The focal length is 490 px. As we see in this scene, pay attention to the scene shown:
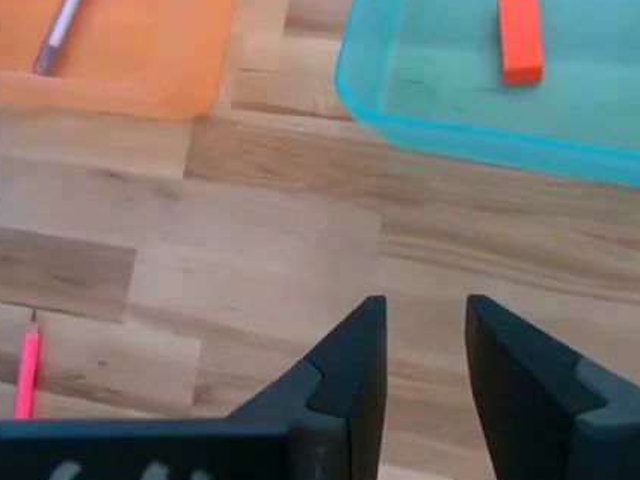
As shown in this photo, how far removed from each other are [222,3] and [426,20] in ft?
0.38

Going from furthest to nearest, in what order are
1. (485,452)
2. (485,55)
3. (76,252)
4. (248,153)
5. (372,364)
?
(76,252), (248,153), (485,55), (485,452), (372,364)

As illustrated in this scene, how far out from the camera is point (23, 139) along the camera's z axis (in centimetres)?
32.5

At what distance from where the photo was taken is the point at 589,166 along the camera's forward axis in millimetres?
206

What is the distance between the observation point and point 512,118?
0.25 m

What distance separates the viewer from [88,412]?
294 mm

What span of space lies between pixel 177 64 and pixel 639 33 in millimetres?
240

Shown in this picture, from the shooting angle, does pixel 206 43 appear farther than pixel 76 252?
No

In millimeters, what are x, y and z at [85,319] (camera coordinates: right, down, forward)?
(-133, 45, 301)

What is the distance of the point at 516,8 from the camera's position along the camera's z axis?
24.5 cm

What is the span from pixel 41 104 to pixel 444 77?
24.7 centimetres

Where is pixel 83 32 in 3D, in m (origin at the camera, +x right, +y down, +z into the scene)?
(-0.145, -0.129, 0.322)

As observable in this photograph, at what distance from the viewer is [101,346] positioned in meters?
0.30

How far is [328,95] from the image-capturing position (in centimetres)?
27.8

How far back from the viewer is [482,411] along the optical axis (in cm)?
9.1

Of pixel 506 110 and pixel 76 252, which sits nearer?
pixel 506 110

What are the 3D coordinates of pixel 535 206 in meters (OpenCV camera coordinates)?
(0.112, -0.018, 0.242)

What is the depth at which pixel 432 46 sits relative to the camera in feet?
0.87

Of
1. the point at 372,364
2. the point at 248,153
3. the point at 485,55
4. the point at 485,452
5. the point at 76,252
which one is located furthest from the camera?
the point at 76,252

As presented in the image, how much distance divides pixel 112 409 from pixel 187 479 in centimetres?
28.3

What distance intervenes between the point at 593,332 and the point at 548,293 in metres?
0.03

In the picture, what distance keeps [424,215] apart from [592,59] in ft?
0.40

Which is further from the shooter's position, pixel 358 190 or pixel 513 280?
pixel 358 190
